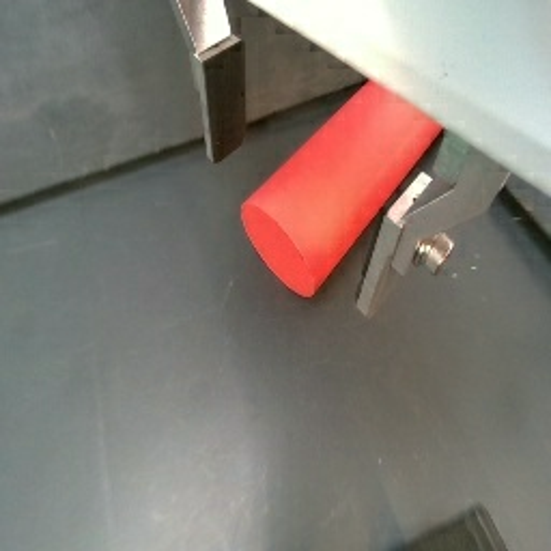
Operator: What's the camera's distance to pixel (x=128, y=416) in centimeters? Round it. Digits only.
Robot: 16
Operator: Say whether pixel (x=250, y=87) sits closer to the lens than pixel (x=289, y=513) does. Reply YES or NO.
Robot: NO
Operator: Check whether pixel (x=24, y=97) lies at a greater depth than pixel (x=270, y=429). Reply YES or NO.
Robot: YES
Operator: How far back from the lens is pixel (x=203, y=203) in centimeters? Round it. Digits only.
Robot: 22
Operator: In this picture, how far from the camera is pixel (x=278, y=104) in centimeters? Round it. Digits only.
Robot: 24
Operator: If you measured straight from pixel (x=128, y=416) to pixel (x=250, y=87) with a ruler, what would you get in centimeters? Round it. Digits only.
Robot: 18
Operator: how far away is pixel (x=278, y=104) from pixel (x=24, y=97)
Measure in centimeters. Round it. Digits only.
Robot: 16
